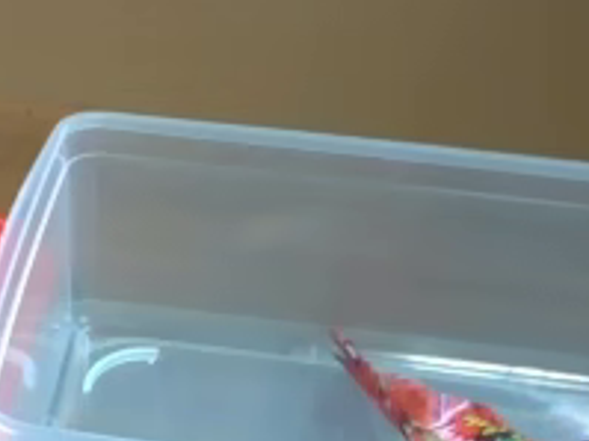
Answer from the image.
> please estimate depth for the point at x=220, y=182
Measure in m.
0.384
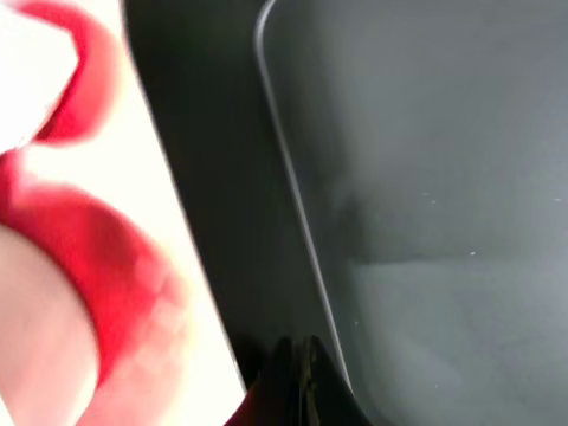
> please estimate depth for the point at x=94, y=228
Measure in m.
0.144
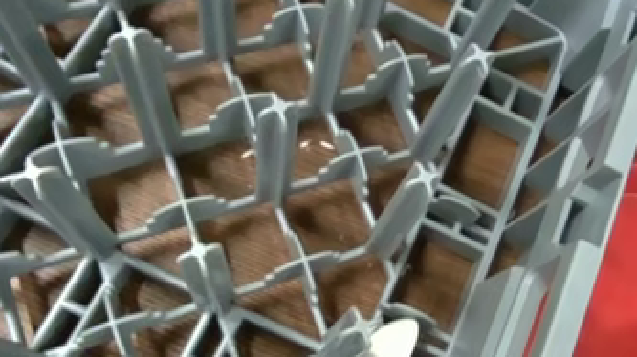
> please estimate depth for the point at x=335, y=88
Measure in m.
0.279
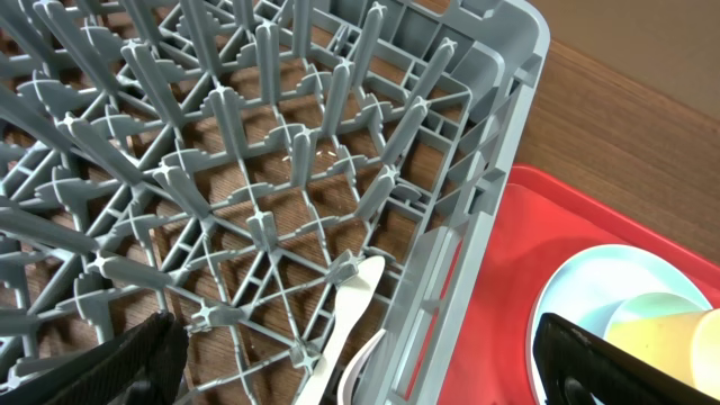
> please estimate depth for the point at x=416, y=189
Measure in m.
0.287
